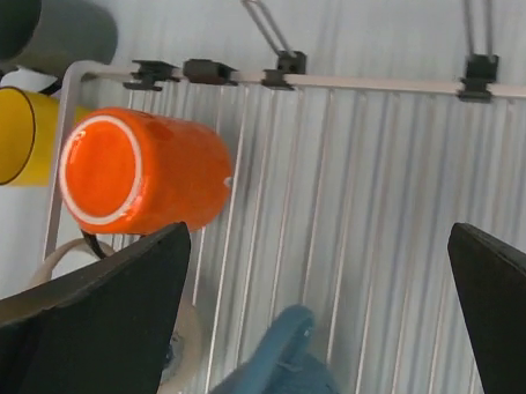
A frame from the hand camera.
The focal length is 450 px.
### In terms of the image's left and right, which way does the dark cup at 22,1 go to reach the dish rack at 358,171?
Right.

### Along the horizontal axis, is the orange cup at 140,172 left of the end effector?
Yes.

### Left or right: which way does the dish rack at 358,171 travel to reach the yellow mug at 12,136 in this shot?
Left.

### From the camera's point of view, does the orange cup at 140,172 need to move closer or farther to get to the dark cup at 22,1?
Farther.

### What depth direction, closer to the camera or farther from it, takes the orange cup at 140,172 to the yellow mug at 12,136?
Farther.

